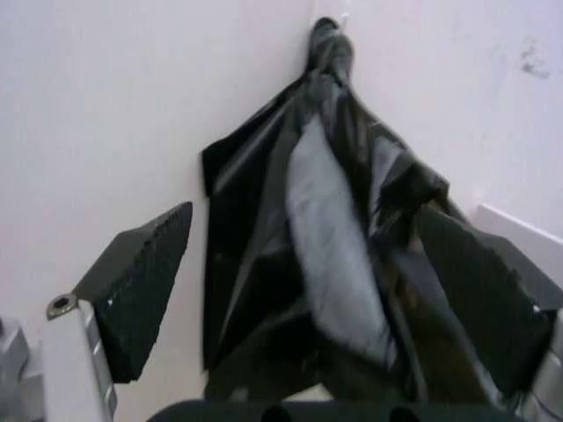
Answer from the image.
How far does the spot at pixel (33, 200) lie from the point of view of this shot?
Seen from the camera, the spot at pixel (33, 200) lies at a depth of 296 mm.
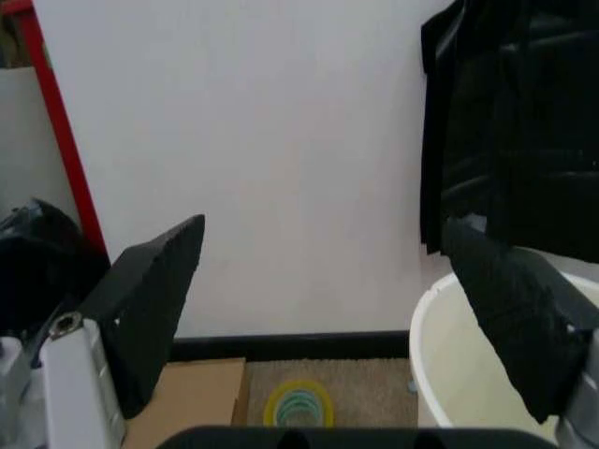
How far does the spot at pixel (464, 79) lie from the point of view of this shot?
Seen from the camera, the spot at pixel (464, 79) lies at a depth of 440 mm.
